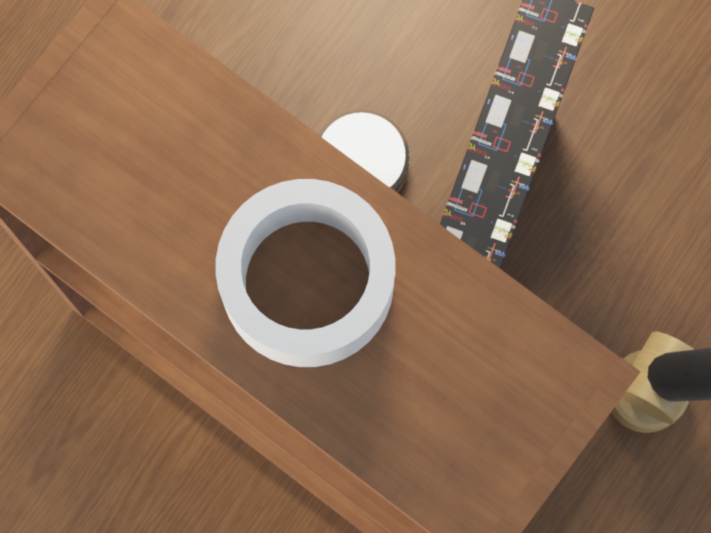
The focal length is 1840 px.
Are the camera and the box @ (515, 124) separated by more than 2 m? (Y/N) N
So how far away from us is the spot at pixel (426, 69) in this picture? 1.67 m.
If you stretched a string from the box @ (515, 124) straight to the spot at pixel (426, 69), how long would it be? They're about 0.32 m apart.
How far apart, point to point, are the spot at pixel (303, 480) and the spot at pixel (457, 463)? Just about 0.50 m.
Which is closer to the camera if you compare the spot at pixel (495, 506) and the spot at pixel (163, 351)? The spot at pixel (495, 506), it seems.
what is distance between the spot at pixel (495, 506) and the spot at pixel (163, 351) Approximately 0.36 m.
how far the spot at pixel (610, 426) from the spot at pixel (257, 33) Somewhere around 0.48 m.
